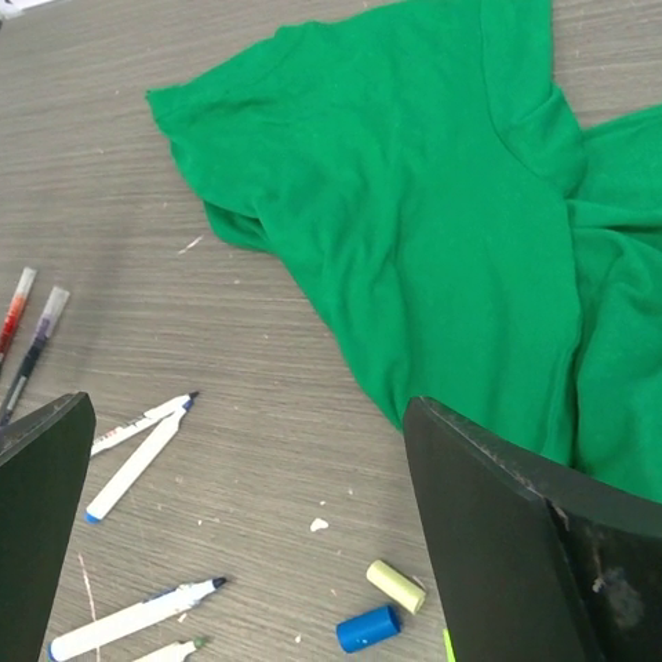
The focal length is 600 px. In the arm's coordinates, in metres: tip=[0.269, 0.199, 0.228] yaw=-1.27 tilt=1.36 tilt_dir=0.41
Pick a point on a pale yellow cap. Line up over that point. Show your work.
Pale yellow cap: at (395, 585)
Spot straight below the gripper: (437, 526)
Error right in the picture ≈ -0.025 m
Error up in the picture ≈ -0.029 m
Picture right, in the arm's axes = (cos(yaw), sin(yaw)) = (cos(-1.27), sin(-1.27)) = (0.296, -0.955)
Picture up, in the arm's axes = (-sin(yaw), cos(yaw)) = (0.955, 0.296)
Move = error right * picture right + error up * picture up = -0.025 * (0.296, -0.955) + (-0.029) * (0.955, 0.296) = (-0.035, 0.015) m
New position = tip + move = (0.269, 0.199) + (-0.035, 0.015) = (0.234, 0.214) m
Length of the move = sqrt((-0.035)^2 + 0.015^2) = 0.038 m
Lined up before moving (within 0.02 m)? 0.038 >= 0.02, so no
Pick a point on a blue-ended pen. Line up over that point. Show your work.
Blue-ended pen: at (58, 297)
Spot straight below the gripper: (437, 526)
Error right in the picture ≈ -0.299 m
Error up in the picture ≈ 0.217 m
Picture right, in the arm's axes = (cos(yaw), sin(yaw)) = (cos(-1.27), sin(-1.27)) = (0.296, -0.955)
Picture up, in the arm's axes = (-sin(yaw), cos(yaw)) = (0.955, 0.296)
Move = error right * picture right + error up * picture up = -0.299 * (0.296, -0.955) + 0.217 * (0.955, 0.296) = (0.119, 0.350) m
New position = tip + move = (0.269, 0.199) + (0.119, 0.350) = (0.388, 0.549) m
Length of the move = sqrt(0.119^2 + 0.350^2) = 0.370 m
Lined up before moving (within 0.02 m)? 0.370 >= 0.02, so no
